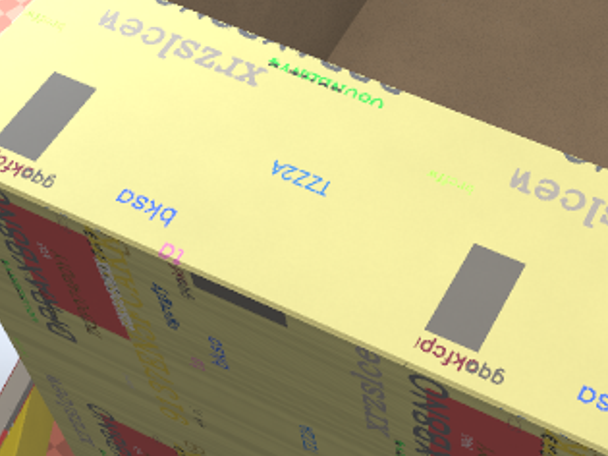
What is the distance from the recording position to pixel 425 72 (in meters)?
0.669

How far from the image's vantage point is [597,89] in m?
0.652

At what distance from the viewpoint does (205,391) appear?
1.100 feet

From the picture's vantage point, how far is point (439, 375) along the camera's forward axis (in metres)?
0.263

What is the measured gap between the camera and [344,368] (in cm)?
28.2

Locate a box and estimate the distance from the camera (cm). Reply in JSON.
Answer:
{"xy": [358, 319], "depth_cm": 27.2}

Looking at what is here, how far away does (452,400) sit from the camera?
267 mm

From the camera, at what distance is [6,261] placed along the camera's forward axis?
0.335m
